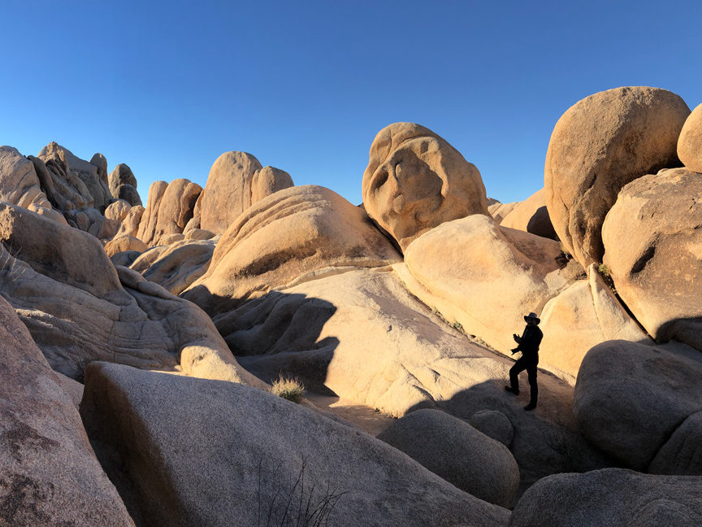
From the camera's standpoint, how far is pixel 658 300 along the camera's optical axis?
21.0ft

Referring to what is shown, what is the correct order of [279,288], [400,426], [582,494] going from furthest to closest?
[279,288] > [400,426] > [582,494]

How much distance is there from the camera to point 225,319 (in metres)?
10.5

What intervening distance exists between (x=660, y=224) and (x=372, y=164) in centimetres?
637

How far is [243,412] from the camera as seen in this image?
3.11m

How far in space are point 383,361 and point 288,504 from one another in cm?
487

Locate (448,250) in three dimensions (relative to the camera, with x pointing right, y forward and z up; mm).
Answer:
(1742, 9157, 243)

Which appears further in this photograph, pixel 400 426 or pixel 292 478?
pixel 400 426

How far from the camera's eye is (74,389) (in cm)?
411

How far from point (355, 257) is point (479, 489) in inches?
290

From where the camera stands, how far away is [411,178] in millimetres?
11071

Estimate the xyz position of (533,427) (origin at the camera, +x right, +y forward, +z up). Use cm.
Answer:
(206, 579, -185)

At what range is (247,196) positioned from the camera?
20.9 metres

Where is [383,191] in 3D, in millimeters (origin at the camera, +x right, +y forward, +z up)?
(727, 11313, 1612)

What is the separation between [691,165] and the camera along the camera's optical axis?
6.55 meters

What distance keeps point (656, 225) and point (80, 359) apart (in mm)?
7270

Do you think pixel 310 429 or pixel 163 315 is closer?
pixel 310 429

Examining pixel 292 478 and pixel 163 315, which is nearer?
pixel 292 478

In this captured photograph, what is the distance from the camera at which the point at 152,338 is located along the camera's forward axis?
22.9 ft

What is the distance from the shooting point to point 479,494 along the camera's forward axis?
4164 mm

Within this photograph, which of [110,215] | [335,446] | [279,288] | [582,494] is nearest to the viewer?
[582,494]

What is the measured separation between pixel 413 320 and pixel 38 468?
6921 millimetres

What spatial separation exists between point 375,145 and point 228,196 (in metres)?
11.4
